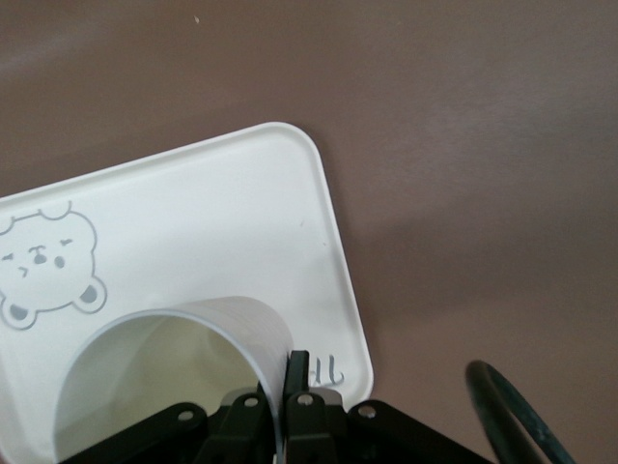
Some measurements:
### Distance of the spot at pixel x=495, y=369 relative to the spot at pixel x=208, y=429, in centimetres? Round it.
22 cm

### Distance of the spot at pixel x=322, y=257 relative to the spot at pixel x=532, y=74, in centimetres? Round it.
19 cm

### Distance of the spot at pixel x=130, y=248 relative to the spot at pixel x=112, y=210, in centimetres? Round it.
3 cm

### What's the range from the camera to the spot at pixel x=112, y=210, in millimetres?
286 mm

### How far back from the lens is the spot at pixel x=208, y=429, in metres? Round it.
0.11 m

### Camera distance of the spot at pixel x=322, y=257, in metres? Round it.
0.28 m

